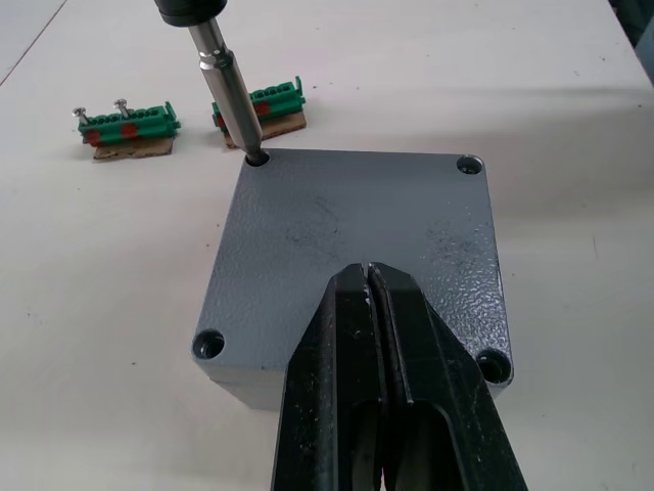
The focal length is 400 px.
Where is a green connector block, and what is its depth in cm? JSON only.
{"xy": [155, 122], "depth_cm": 20.2}
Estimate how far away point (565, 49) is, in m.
0.237
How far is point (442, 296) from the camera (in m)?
0.101
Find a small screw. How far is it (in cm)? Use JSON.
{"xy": [80, 112], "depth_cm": 19.6}
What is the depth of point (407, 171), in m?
0.123
